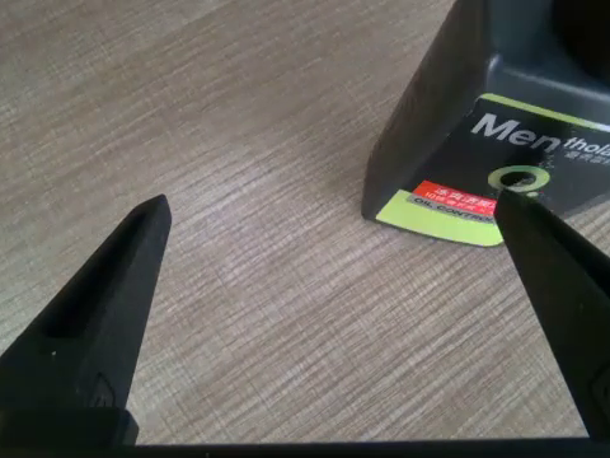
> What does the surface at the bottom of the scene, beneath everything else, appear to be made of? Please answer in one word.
Wood
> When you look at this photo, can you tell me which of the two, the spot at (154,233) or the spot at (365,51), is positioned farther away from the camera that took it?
the spot at (365,51)
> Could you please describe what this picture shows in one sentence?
A black container with a green and red label stands on a wood-grain surface, with the dark fingers of a gripper reaching in from the lower corners.
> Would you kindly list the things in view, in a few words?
Labelled black container, tabletop, gripper fingers
